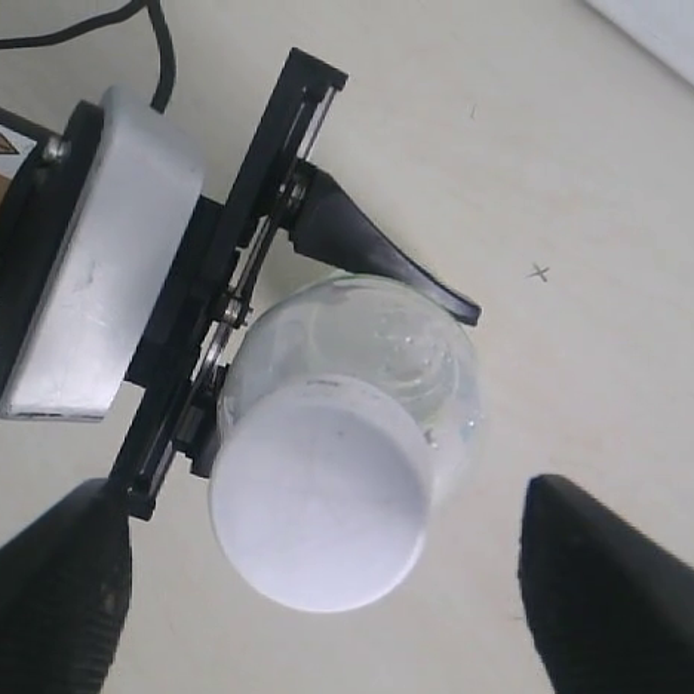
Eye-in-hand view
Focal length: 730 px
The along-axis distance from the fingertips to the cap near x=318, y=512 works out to 7 mm.
